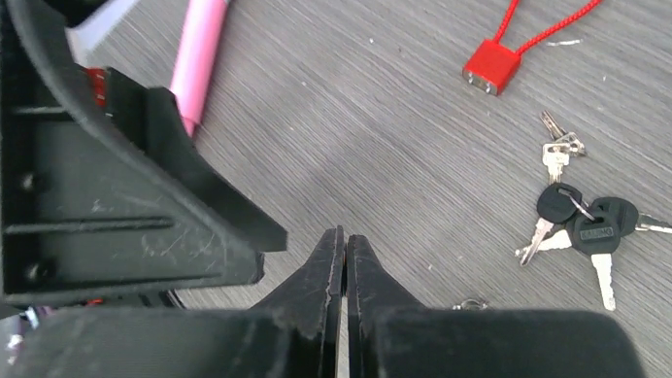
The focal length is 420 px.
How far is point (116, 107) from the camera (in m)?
0.205
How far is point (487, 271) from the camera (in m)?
0.298
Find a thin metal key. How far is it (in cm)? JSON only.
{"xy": [555, 206], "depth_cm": 28.5}
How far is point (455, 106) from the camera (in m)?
0.339
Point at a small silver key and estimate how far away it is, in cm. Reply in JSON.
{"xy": [555, 150], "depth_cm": 30.2}
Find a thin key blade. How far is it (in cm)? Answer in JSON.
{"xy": [650, 223], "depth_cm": 27.1}
